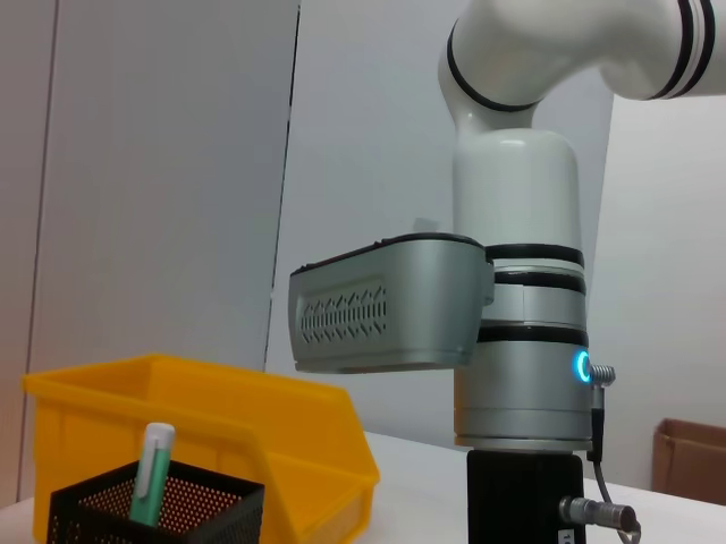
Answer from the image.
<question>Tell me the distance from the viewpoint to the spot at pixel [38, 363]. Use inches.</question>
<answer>22.1 in</answer>
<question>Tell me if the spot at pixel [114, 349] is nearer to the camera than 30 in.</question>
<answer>yes</answer>
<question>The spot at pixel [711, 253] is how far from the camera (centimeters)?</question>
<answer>245.3 cm</answer>
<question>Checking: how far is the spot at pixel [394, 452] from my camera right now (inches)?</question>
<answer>30.6 in</answer>
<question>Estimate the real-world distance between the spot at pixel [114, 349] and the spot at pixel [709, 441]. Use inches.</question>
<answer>91.8 in</answer>
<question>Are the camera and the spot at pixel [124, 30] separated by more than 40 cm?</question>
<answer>yes</answer>
